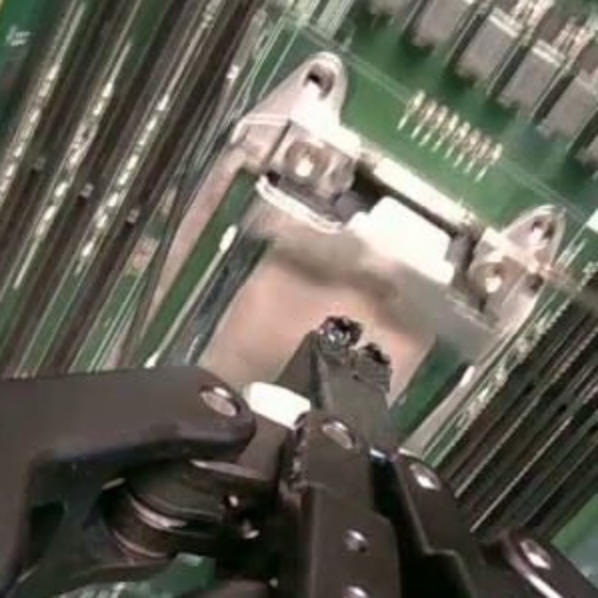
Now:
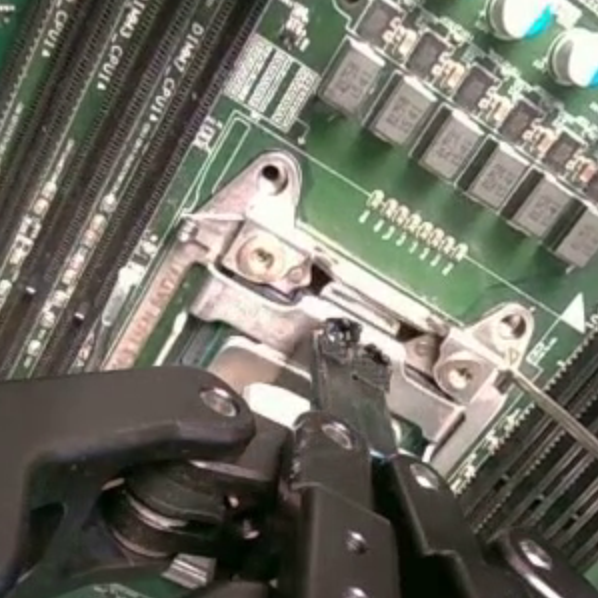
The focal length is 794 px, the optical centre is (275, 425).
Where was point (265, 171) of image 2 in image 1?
[310, 75]
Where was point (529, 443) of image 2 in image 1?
[558, 345]
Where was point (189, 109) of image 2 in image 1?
[240, 13]
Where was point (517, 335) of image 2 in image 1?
[547, 239]
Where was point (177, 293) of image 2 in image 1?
[223, 198]
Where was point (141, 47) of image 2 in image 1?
out of view
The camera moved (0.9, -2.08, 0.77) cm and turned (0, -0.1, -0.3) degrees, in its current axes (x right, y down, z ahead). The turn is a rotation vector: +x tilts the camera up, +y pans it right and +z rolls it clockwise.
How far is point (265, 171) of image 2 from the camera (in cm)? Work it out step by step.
Match in image 1: (310, 75)
Lens distortion: small
With the camera's turn undone = (310, 75) rotated by (0, 0.1, 0.3) degrees = (313, 75)
Shift in y = 75 - 171 = -96 px
Pixels from centre = 75 - 425 = -350 px
Depth = (focal length * move down - pixels from centre * move ahead) / shift = (794 * (-2.08) - (-350) * 0.77) / (-96) = (-1651.52 - (-269.5)) / (-96) = -1382.02 / (-96) = 14.4 cm
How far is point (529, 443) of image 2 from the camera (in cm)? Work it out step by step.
Match in image 1: (558, 345)
Lens distortion: small
With the camera's turn undone = (558, 345) rotated by (0, 0.1, 0.3) degrees = (560, 346)
Shift in y = 346 - 443 = -97 px
Pixels from centre = 346 - 425 = -79 px
Depth = (focal length * move down - pixels from centre * move ahead) / shift = (794 * (-2.08) - (-79) * 0.77) / (-97) = (-1651.52 - (-60.83)) / (-97) = -1590.69 / (-97) = 16.4 cm
